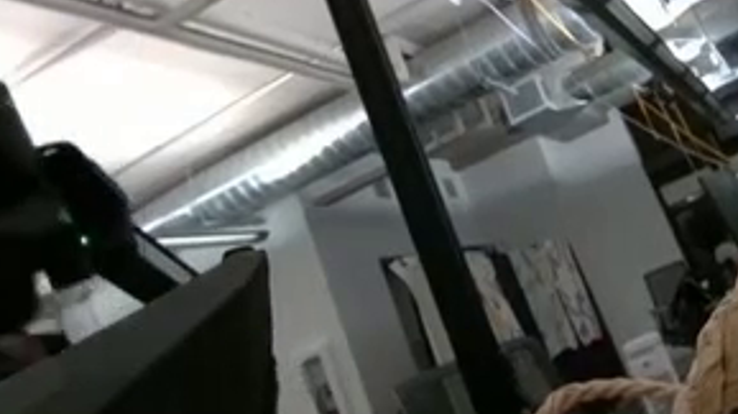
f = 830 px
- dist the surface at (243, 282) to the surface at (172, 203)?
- 558.5 cm.
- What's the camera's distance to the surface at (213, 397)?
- 8.8 cm.
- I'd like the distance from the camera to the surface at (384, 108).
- 83.0 cm.
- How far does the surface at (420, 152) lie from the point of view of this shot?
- 82.4 cm.
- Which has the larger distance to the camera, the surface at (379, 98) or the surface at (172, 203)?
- The surface at (172, 203).
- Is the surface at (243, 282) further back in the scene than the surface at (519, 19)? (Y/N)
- N.
